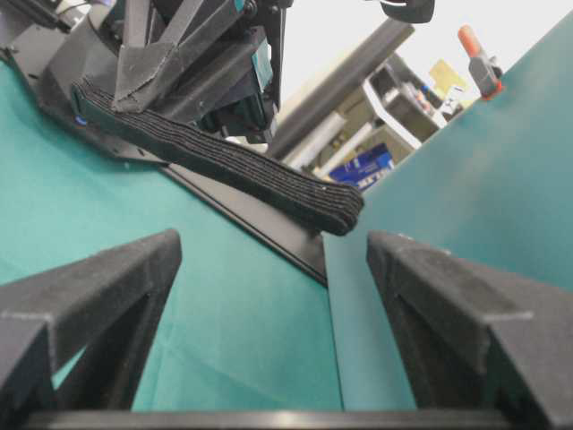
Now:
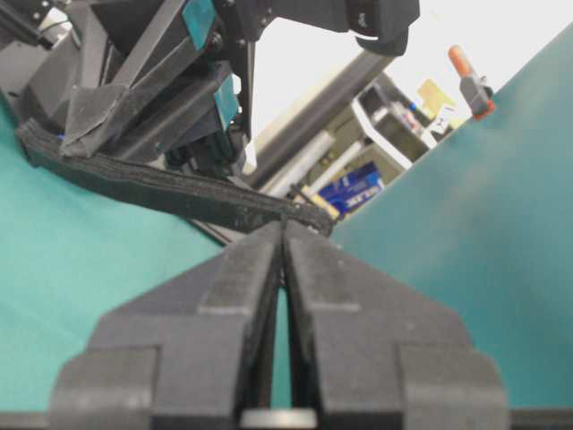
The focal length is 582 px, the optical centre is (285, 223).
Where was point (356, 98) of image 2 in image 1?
[368, 79]
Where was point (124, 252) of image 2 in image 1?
[141, 228]
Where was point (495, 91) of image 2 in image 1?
[504, 72]
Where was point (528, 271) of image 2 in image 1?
[531, 249]
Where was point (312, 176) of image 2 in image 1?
[322, 158]
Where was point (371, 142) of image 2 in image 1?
[382, 124]
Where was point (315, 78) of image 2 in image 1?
[326, 59]
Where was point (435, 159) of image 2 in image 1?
[443, 139]
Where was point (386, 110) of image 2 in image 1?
[397, 91]
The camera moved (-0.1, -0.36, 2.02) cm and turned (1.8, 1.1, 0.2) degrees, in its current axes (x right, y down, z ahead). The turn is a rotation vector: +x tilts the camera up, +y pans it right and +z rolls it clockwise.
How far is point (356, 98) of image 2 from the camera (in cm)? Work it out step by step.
Match in image 1: (368, 79)
Lens distortion: small
Corrected for the turn = (368, 79) rotated by (-1.8, -1.1, -0.2) degrees = (356, 98)
Parallax in x = 356 − 356 = 0 px, too small to triangulate
Depth by eye ≈ 221.8 cm
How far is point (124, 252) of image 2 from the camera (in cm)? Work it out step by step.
Match in image 1: (141, 228)
Lens distortion: small
Corrected for the turn = (141, 228) rotated by (-1.8, -1.1, -0.2) degrees = (129, 247)
Parallax in x = 129 − 124 = 5 px, too small to triangulate
Depth by eye ≈ 56.3 cm
